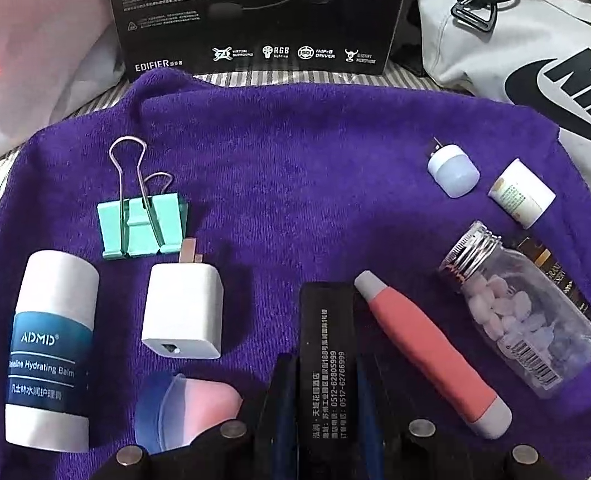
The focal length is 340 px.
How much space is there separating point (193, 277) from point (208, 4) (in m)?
0.20

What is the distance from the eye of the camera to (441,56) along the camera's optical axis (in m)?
0.23

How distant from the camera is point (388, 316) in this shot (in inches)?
4.97

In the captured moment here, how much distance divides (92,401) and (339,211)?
0.467 feet

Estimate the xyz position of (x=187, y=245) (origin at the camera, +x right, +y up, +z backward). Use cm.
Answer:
(-4.2, -0.2, -13.0)

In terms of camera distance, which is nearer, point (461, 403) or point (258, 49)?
point (461, 403)

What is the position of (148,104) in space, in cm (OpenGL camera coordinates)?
(-8.0, 7.4, -16.3)

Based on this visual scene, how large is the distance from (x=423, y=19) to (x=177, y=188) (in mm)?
222

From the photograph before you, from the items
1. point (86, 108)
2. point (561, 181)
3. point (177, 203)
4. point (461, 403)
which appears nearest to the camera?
point (461, 403)

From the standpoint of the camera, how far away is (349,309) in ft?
0.41

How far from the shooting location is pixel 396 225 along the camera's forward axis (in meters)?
0.16

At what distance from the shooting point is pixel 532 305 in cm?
10.8

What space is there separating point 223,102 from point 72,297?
120mm

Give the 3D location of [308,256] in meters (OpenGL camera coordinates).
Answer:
(0.006, -0.007, -0.151)

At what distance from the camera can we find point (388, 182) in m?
0.18

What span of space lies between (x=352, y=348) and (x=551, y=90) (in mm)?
215

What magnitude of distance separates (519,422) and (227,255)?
15.1 centimetres

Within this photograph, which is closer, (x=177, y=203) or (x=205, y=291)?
(x=205, y=291)

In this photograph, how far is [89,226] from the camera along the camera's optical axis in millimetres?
157

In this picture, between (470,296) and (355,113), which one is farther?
(355,113)

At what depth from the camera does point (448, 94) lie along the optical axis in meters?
0.18

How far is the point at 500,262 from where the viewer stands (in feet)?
0.39

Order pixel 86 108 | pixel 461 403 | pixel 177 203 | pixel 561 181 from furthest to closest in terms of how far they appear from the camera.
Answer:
pixel 86 108 → pixel 561 181 → pixel 177 203 → pixel 461 403
